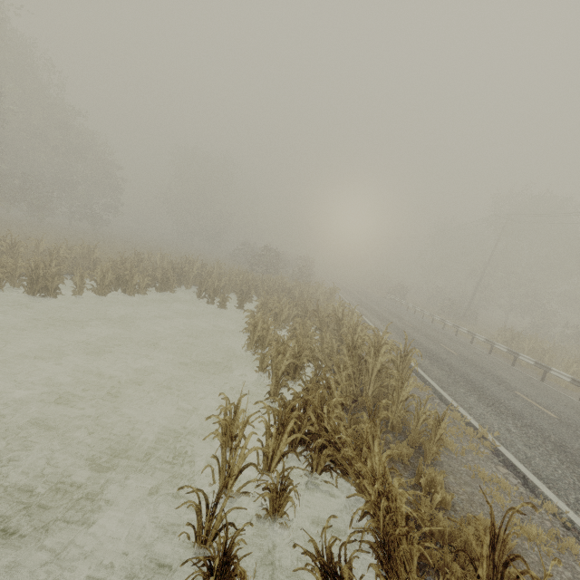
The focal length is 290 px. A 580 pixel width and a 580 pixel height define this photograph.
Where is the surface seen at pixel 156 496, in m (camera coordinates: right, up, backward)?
(-2.20, -3.40, -4.78)

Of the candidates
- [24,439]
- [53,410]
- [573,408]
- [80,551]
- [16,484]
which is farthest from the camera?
[573,408]

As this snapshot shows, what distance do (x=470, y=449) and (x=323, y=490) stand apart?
4.07 m

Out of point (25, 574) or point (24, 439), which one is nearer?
point (25, 574)

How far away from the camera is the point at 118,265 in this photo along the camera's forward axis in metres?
13.8

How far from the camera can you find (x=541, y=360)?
55.6 feet

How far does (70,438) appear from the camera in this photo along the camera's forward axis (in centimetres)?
555

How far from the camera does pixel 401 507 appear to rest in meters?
3.45

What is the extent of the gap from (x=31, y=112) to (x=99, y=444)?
111 feet

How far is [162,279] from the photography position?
15.9 meters

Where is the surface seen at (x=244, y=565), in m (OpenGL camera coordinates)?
(-0.64, -3.86, -4.05)

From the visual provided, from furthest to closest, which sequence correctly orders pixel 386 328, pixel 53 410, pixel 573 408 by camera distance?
1. pixel 573 408
2. pixel 386 328
3. pixel 53 410

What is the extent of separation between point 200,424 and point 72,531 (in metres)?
2.95

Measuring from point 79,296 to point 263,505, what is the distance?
11.7m

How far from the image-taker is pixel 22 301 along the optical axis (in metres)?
11.2

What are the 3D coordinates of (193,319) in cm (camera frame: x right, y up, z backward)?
(-480, -146, -1441)

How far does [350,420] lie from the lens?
6.63 metres

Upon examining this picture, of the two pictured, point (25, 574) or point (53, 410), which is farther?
point (53, 410)

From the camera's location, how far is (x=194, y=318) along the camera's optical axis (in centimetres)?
1455

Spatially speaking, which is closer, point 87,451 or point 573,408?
point 87,451

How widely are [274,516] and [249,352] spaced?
255 inches
